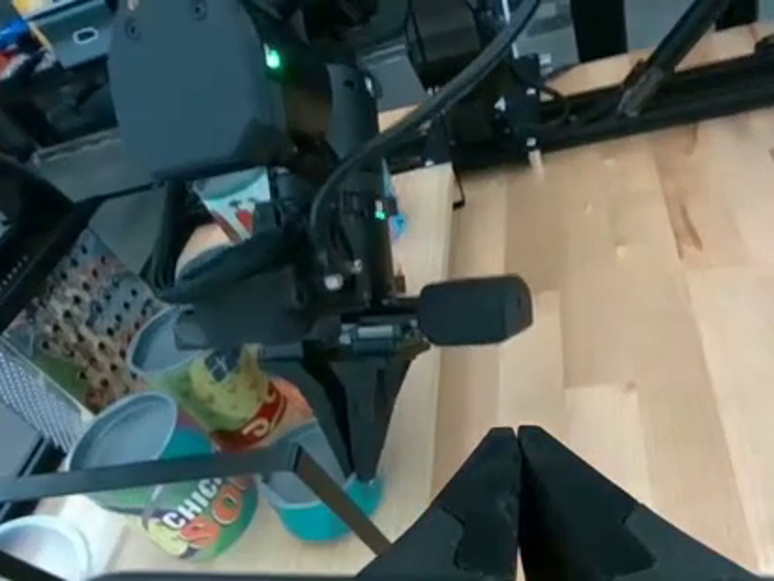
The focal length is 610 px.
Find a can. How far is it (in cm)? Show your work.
Pixel: (218, 383)
Edges: (151, 321), (274, 433)
Size in the image = sqrt((274 - 151)^2 + (433 - 321)^2) = 166 px
Actual size: about 10.5 cm
Depth = focal length * actual size / size in the image = 610 * 10.5 / 166 = 38.6 cm
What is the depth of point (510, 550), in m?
0.06
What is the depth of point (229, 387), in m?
0.37
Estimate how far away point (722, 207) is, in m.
0.50
